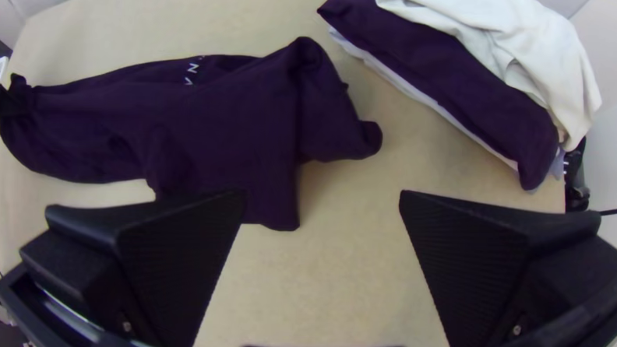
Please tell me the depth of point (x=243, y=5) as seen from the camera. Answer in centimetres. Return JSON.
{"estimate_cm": 29.9}
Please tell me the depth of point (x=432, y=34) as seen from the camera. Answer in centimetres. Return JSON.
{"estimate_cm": 19.3}
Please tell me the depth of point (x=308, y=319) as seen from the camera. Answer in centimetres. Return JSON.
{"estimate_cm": 25.0}
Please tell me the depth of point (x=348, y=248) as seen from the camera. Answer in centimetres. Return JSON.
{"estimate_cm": 25.9}
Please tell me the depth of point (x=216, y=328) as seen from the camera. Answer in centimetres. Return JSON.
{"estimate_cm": 24.7}
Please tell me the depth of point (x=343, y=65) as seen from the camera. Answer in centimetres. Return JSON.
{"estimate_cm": 28.5}
